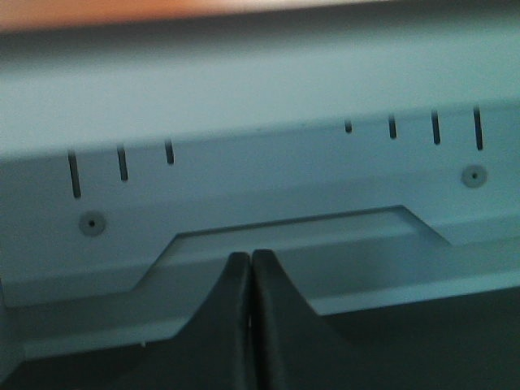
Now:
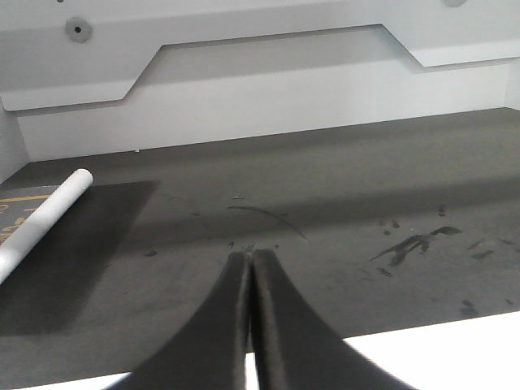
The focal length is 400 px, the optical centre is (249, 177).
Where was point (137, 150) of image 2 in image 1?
[144, 344]
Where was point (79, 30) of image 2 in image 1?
[93, 224]
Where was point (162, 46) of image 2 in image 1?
[177, 235]
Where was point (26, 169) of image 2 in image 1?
[19, 374]
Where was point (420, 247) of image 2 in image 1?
out of view
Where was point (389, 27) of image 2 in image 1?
[411, 207]
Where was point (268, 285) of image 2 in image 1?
on the gripper
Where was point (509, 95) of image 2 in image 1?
out of view
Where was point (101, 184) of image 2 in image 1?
out of view
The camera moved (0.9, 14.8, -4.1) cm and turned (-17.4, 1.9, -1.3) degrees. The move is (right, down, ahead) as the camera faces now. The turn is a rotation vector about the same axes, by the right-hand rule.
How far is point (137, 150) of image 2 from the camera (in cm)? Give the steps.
In image 1: (144, 344)
Lens distortion: small
With the camera's turn undone = (144, 344) rotated by (17.4, -1.9, 1.3) degrees = (136, 212)
Disparity in y = 212 - 150 = 62 px
Pixels from centre = 212 - 177 = 35 px
Depth = (focal length * move down - pixels from centre * move ahead) / disparity = (400 * 14.8 - 35 * (-4.1)) / 62 = (5920 - (-143.5)) / 62 = 6063.5 / 62 = 97.8 cm
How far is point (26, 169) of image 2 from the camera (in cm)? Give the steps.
In image 1: (19, 374)
Lens distortion: small
With the camera's turn undone = (19, 374) rotated by (17.4, -1.9, 1.3) degrees = (20, 236)
Disparity in y = 236 - 169 = 67 px
Pixels from centre = 236 - 177 = 59 px
Depth = (focal length * move down - pixels from centre * move ahead) / disparity = (400 * 14.8 - 59 * (-4.1)) / 67 = (5920 - (-241.9)) / 67 = 6161.9 / 67 = 92.0 cm
